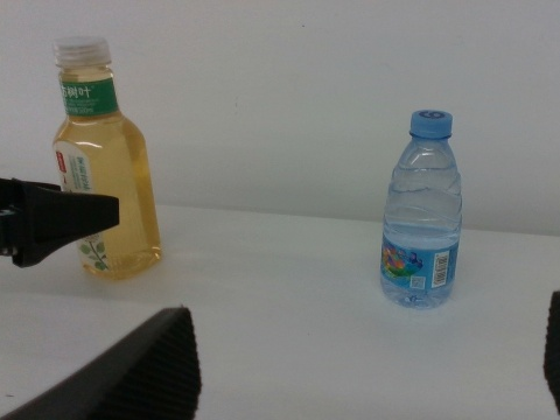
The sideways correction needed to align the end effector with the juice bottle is 21.5 centimeters to the left.
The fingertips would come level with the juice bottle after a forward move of 32.3 centimeters.
